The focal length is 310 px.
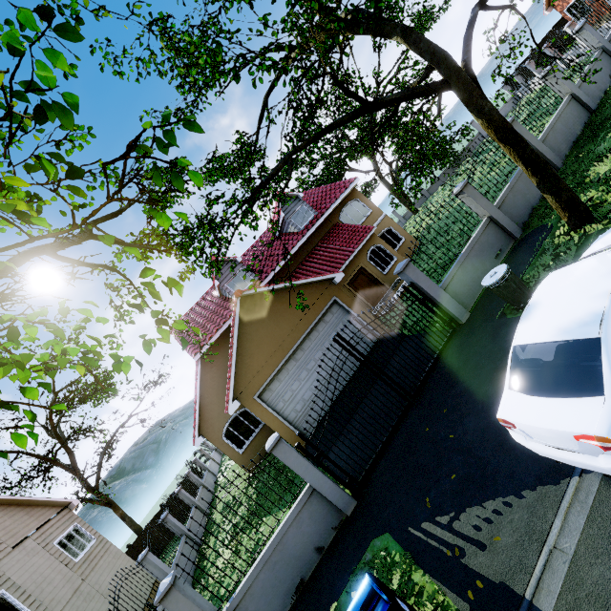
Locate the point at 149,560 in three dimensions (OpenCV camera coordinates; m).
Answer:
(-5.89, 9.63, 11.52)

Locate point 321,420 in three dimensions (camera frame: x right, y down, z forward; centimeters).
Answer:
(60, 437, 1160)

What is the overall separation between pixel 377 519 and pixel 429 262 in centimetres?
1262

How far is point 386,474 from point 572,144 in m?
13.6

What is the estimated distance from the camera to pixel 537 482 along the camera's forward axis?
13.9 feet

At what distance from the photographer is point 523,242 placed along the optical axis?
9430 mm

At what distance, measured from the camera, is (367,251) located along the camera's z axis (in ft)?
59.0

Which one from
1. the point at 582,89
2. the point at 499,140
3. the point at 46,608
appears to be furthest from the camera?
the point at 582,89

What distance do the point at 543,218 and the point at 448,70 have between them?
5.30m

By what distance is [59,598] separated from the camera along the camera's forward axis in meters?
11.9

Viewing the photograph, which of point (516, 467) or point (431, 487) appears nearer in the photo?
point (516, 467)

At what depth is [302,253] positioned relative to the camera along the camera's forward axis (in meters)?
19.4

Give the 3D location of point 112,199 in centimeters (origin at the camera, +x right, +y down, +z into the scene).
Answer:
(-138, -76, 217)

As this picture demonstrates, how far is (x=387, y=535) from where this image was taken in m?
5.73

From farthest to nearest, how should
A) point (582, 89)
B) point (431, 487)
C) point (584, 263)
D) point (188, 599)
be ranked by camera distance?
1. point (582, 89)
2. point (188, 599)
3. point (431, 487)
4. point (584, 263)

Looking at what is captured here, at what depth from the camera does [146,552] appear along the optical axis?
38.2ft

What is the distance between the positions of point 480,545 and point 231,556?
986 centimetres

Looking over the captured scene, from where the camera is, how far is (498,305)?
7.95 m

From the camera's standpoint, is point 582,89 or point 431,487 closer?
point 431,487

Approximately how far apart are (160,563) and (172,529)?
10.2ft

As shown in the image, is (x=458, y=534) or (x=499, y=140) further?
(x=499, y=140)

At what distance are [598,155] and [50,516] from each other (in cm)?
2663

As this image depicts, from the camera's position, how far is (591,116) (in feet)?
39.2
